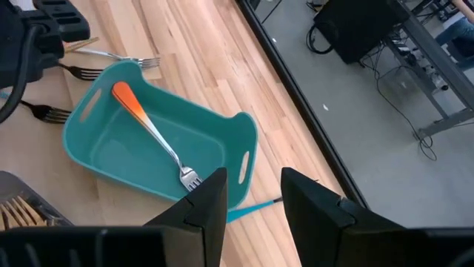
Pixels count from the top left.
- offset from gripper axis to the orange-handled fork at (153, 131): left 119 millimeters and down 52 millimeters
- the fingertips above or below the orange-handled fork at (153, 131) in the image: below
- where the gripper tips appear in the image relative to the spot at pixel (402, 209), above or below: above
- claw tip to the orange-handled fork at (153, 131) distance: 241 millimeters
